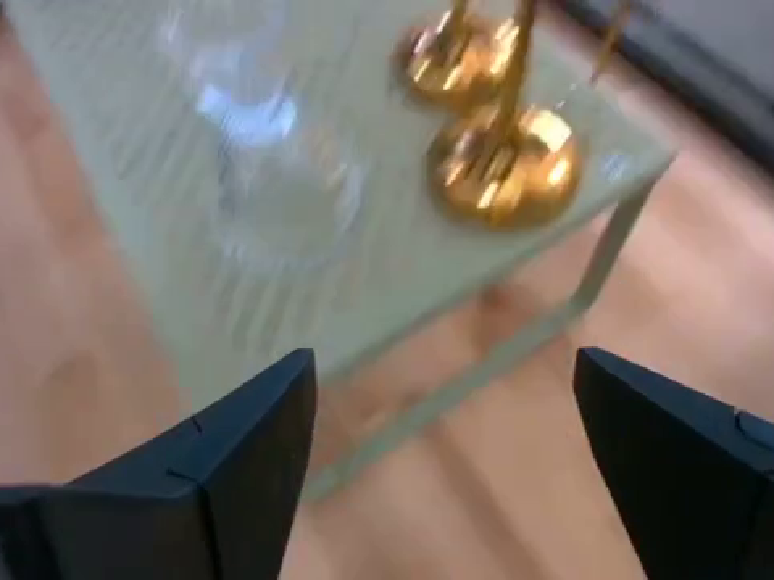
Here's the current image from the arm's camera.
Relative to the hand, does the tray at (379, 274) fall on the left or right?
Confirmed: left.
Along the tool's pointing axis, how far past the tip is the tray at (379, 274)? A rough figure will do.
I'd say 11 centimetres.
